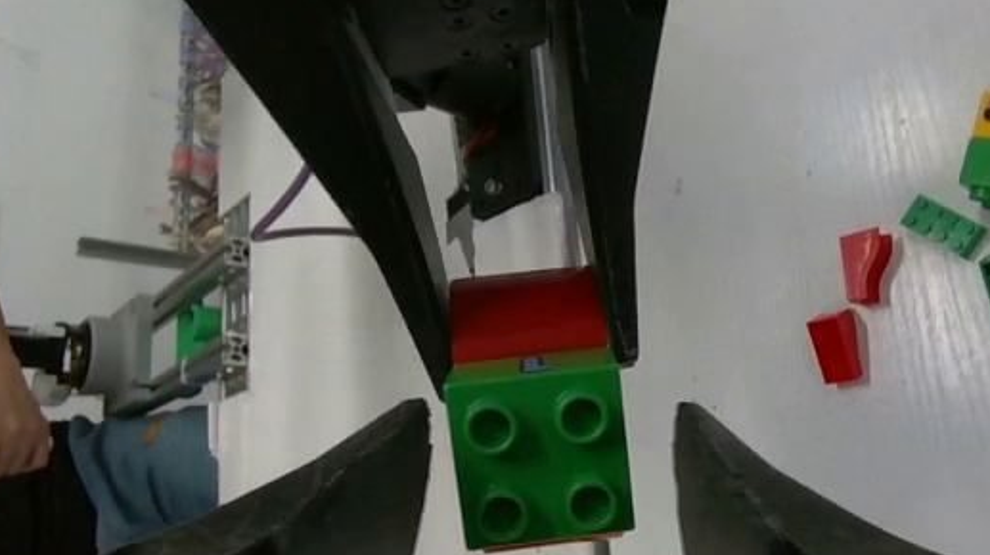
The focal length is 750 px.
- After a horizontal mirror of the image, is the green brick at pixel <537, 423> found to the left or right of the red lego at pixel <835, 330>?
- Right
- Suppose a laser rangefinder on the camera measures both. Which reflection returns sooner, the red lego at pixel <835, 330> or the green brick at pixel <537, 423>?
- The green brick
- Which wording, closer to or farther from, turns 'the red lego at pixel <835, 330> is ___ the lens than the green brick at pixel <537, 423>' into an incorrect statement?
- Closer to
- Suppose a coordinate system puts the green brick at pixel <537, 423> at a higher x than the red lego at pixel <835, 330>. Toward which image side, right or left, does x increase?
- Left
